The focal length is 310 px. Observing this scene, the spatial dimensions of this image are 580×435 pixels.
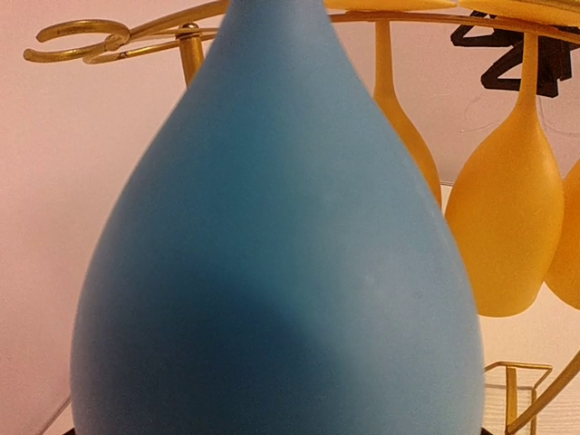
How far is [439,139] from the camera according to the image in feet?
2.01

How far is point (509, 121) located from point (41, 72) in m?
0.42

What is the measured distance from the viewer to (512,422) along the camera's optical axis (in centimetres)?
17.3

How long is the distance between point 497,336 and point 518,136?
0.30 meters

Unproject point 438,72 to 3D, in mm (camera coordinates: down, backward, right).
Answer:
(-291, -538, 323)

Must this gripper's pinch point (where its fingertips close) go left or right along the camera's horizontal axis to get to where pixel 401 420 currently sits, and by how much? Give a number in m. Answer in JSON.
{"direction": "right", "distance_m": 0.023}

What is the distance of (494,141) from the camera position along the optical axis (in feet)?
0.45

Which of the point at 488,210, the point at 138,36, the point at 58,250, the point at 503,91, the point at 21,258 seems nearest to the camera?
the point at 138,36

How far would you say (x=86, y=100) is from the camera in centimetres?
31.0

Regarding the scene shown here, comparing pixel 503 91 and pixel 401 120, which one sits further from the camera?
pixel 503 91

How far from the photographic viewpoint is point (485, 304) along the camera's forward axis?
0.498ft

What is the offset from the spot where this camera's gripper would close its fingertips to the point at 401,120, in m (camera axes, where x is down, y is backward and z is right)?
(-0.103, -0.060, 0.065)

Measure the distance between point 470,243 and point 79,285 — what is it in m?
0.42

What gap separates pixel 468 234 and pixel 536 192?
46 millimetres

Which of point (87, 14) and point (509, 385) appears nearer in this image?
point (509, 385)

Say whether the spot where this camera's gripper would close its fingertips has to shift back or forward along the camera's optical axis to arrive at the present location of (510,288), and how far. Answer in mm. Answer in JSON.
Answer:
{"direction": "forward", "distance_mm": 47}

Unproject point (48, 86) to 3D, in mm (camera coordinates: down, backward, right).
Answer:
(-142, -259, -263)

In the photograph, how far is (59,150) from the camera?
0.29 meters

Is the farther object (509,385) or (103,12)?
(103,12)

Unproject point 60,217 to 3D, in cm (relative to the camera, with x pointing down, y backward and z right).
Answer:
(0.5, -30.3, -26.4)

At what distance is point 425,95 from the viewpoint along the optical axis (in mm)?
576

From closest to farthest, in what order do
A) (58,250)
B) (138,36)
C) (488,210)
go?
(138,36), (488,210), (58,250)

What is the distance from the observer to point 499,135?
0.13 m

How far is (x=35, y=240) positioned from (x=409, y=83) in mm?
699

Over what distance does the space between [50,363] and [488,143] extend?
492mm

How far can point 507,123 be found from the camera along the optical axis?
0.13m

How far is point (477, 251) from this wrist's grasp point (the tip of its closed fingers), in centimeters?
12.5
